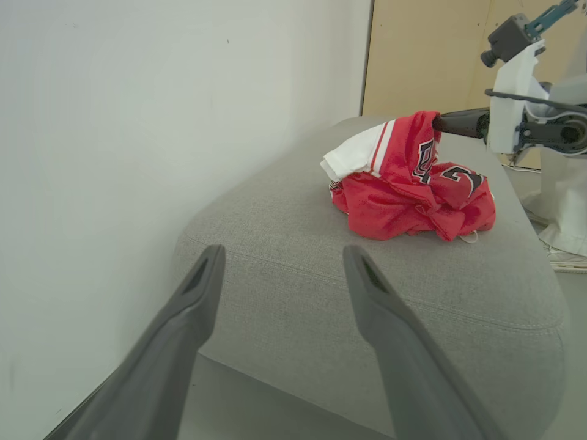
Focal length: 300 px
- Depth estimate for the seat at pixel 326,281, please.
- 35.8 cm
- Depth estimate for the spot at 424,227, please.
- 37.3 cm
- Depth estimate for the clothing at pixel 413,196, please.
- 34.9 cm
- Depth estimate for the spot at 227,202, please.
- 50.0 cm
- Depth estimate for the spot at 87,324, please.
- 48.1 cm
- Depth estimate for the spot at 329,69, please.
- 117.5 cm
